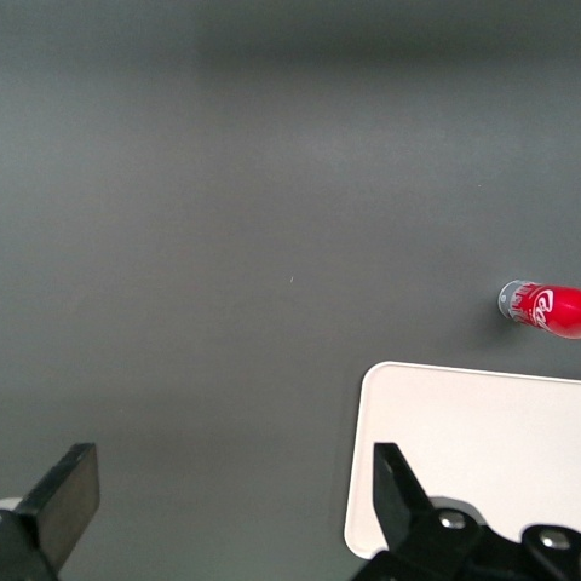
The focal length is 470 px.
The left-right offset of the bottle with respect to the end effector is 30 cm right.
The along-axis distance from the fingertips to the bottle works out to 29 cm.
